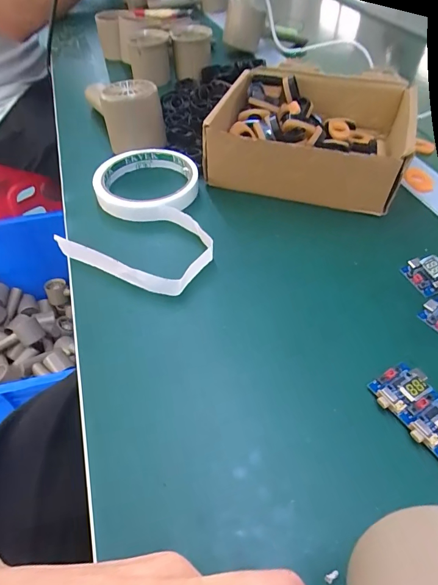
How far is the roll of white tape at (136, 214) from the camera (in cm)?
32.1
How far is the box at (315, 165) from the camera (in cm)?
36.0
